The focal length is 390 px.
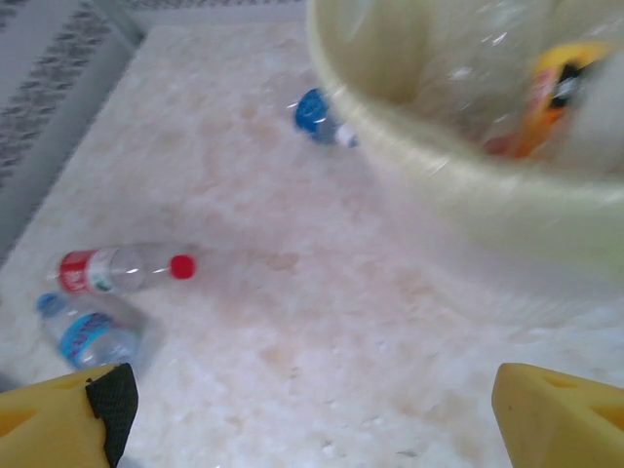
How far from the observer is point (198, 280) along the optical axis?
516 mm

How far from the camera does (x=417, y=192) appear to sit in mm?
159

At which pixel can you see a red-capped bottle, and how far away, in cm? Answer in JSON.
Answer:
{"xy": [118, 268], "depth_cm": 49.5}

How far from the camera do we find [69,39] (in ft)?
2.43

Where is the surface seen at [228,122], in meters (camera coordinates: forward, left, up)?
(0.622, 0.136, 0.188)

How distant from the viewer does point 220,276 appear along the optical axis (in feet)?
1.66

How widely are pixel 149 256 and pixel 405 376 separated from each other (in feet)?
1.23

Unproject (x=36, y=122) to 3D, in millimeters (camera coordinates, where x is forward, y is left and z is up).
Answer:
(717, 522, 219)

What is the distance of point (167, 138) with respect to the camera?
0.65 m

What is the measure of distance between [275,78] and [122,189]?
1.033ft

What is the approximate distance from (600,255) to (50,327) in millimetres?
608

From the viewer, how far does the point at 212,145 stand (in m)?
0.61

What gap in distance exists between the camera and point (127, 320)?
52.6 centimetres

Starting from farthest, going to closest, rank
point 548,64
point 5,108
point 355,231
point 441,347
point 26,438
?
point 5,108
point 355,231
point 441,347
point 548,64
point 26,438

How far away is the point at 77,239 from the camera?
24.58 inches

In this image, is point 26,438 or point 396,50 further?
point 396,50

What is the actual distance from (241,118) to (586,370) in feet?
1.80
